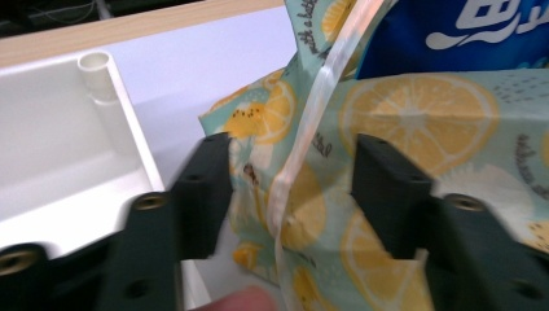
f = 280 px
From the camera, how far is the point at <473, 64>?
1. 7.1 cm
2. 4.1 cm
3. 12.2 cm
3.
Tell me how far into the scene the point at <69, 42> sits, measured from the camera.
1. 18.4 cm
2. 31.7 cm
2.
Quick one: the point at <115, 20> nearer the lens than the point at <104, 14>?
1. No
2. Yes
2.
From where this photo was taken, how far away is the point at <202, 178>?
1. 16.0 cm
2. 7.6 cm
2.
